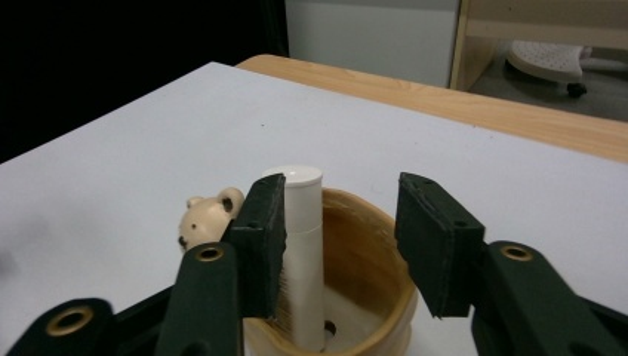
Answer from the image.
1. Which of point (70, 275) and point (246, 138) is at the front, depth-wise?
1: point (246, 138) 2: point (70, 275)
2
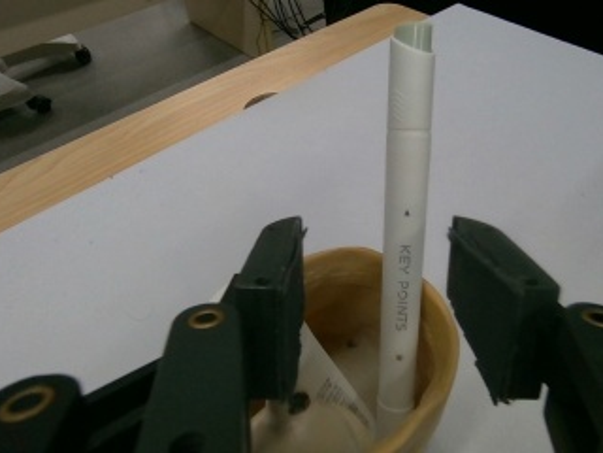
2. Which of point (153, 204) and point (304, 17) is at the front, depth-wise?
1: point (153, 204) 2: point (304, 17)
1
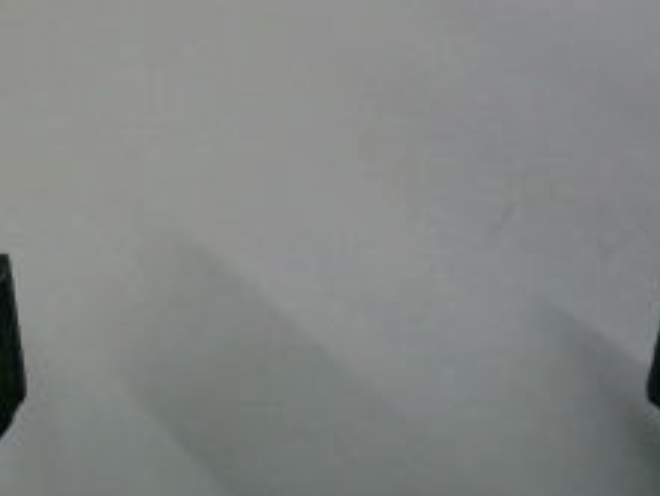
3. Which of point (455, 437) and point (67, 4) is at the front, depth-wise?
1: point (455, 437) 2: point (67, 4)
1
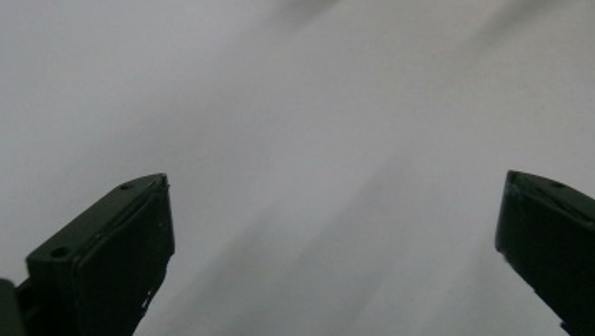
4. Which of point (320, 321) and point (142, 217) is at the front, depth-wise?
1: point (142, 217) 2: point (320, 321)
1
